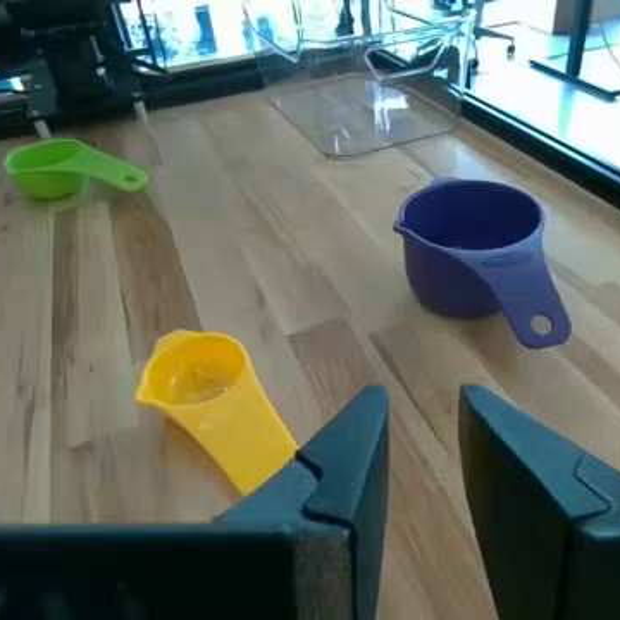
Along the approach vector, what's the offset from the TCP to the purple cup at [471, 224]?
Around 266mm forward.
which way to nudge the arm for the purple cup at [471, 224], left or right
I'd say right.
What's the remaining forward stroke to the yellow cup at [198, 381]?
171mm along the approach axis.
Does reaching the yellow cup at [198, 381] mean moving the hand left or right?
I'd say left.
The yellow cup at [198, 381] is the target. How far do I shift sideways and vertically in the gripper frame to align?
It's 106mm left and 85mm down.
